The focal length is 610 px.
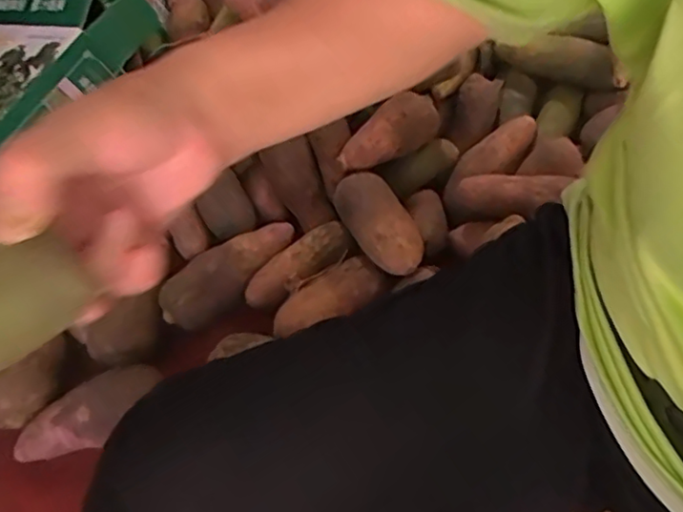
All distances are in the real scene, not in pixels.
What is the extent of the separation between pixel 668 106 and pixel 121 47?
785 mm

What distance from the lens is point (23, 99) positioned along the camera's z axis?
0.77m

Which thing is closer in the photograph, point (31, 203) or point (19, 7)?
point (31, 203)

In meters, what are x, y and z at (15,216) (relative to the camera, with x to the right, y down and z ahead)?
(-0.111, -0.014, 0.217)

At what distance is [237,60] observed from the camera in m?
0.29

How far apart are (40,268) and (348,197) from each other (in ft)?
1.85

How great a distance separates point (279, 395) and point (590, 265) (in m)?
0.18

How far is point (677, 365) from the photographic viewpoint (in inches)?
10.62

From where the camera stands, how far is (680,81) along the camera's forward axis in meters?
0.23

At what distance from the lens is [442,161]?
32.11 inches

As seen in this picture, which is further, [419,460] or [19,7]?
[19,7]

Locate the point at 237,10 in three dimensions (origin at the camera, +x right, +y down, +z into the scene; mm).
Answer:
(-150, -358, 884)

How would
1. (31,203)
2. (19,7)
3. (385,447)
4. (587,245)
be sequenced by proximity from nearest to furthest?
1. (31,203)
2. (385,447)
3. (587,245)
4. (19,7)

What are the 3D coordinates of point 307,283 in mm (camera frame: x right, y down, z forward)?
(-40, 34, 776)

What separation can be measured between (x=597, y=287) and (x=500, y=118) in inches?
23.10

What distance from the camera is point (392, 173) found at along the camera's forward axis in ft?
2.67

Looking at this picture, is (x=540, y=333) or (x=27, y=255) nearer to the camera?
(x=27, y=255)

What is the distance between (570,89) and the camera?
833 millimetres

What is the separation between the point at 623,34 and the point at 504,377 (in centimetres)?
18.3

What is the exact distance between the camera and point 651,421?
11.49 inches

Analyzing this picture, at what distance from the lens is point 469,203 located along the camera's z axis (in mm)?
724

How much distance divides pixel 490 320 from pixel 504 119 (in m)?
0.61

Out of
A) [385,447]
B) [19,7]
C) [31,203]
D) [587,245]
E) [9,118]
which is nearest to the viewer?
[31,203]
